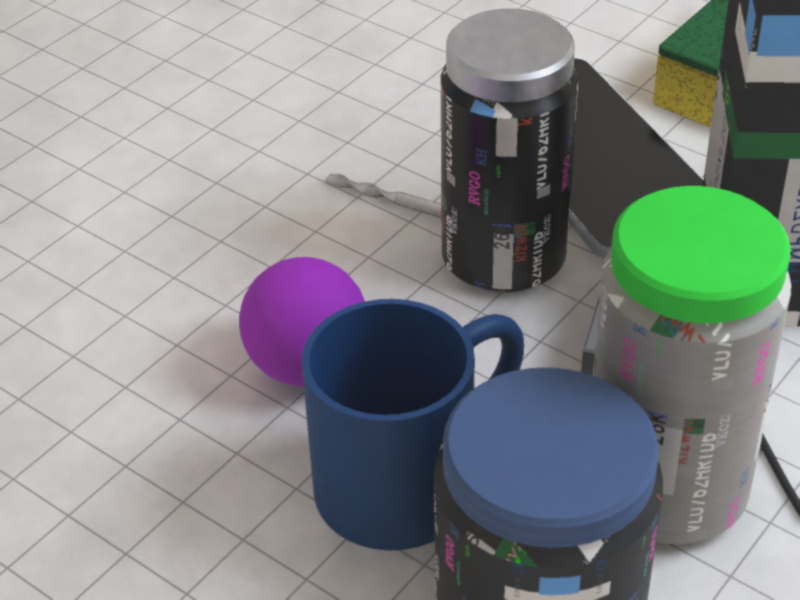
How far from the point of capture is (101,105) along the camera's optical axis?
34.55 inches

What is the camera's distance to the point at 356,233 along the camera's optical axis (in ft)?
2.59

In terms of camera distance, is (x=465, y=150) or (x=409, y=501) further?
(x=465, y=150)

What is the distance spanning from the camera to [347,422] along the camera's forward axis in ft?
1.94

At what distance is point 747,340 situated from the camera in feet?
1.82

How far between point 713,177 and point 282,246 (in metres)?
0.22

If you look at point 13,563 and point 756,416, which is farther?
point 13,563

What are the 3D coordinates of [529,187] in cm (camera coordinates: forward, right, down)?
(70.3, 5.9, -5.1)

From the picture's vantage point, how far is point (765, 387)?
1.925ft

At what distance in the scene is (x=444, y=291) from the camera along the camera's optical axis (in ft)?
2.48

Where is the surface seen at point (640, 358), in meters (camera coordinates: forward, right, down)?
(0.569, 0.089, 0.022)

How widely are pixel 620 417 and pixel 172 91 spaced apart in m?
0.42

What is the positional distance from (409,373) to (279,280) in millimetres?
72

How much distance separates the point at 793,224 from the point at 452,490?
0.762 ft

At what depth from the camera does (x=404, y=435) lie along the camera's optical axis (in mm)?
592

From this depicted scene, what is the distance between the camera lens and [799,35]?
622 mm

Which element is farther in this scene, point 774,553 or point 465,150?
point 465,150
